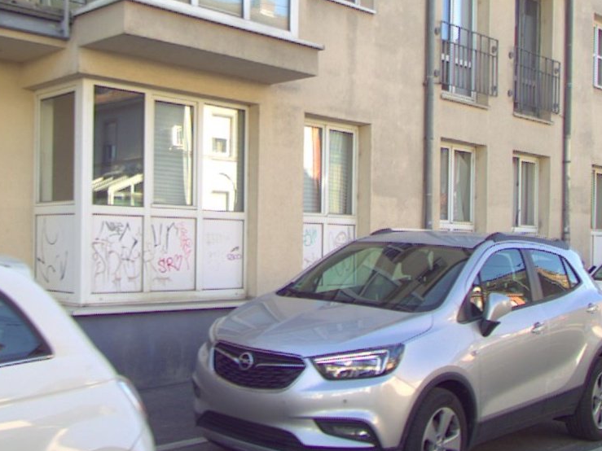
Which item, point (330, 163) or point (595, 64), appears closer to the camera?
point (330, 163)

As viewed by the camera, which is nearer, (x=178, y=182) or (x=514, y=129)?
(x=178, y=182)

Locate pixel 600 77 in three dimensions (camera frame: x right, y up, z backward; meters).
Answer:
(5.43, 2.60, -16.01)

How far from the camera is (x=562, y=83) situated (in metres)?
14.8

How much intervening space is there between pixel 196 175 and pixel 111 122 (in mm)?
3167

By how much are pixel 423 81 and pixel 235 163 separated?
12.0ft

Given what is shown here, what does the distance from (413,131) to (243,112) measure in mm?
3037

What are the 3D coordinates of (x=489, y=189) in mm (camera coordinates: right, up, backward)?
(2854, 534, -13132)

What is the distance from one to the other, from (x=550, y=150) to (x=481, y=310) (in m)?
9.72

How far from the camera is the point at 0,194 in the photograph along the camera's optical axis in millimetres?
7935

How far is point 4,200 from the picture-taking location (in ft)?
26.2

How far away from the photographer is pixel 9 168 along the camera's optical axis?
803 cm

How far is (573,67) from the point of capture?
1503cm

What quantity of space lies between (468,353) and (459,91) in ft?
26.6

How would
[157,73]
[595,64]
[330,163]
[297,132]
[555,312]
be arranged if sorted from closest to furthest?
[555,312] → [157,73] → [297,132] → [330,163] → [595,64]

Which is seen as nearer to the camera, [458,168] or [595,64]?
[458,168]

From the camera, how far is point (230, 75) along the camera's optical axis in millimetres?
8844

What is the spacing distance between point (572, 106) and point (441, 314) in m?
10.7

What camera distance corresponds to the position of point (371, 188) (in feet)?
35.8

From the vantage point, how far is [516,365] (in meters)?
5.88

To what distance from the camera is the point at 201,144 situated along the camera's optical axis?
346 inches

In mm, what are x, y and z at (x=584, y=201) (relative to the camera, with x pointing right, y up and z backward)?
(5022, 407, -15565)

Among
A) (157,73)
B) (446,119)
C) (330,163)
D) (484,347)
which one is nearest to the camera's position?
(484,347)
